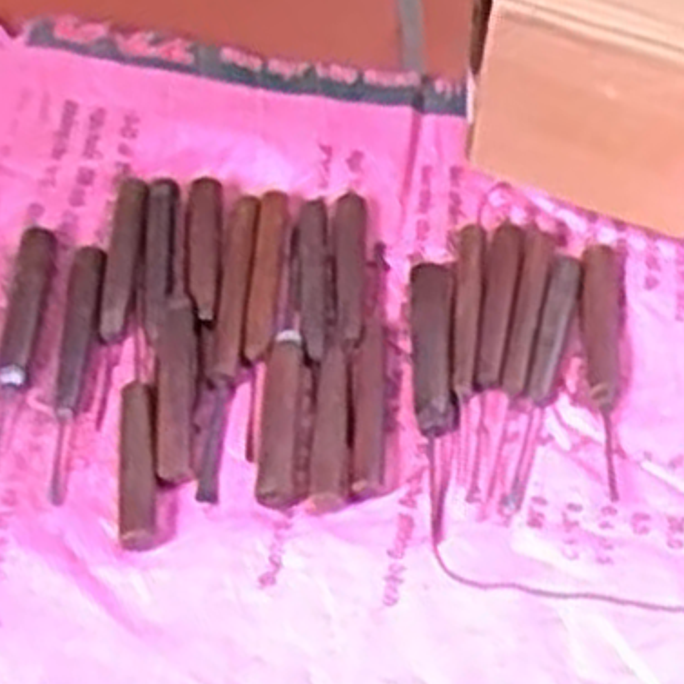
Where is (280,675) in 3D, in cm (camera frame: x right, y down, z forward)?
(-3.1, 16.8, 72.9)

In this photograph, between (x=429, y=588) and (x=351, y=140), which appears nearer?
(x=429, y=588)

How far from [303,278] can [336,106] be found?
0.486ft

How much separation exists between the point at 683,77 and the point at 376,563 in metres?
0.315

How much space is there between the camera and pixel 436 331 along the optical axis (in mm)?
840

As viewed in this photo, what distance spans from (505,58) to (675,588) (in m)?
0.318

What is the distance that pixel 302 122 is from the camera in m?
0.918

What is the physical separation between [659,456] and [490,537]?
0.112 m

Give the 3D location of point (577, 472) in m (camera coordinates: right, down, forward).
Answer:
(0.133, 0.074, 0.795)

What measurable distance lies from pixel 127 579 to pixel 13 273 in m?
0.203

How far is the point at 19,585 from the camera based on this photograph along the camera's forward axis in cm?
75.0

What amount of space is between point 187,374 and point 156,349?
27mm

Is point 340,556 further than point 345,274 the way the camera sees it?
No

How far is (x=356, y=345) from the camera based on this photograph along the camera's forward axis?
32.91 inches

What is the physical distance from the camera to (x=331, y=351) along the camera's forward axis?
833 mm

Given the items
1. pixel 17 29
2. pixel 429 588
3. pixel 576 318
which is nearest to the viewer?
pixel 429 588

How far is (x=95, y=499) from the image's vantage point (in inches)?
30.55

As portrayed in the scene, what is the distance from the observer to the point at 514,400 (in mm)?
819

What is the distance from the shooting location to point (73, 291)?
0.847 m

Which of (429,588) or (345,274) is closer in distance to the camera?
(429,588)

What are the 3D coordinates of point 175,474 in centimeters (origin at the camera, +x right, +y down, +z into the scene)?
(-8.9, 7.1, 78.0)

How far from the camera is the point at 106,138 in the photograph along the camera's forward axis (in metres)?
0.889

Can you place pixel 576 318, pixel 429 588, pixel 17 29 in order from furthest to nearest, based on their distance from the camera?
pixel 17 29 > pixel 576 318 > pixel 429 588
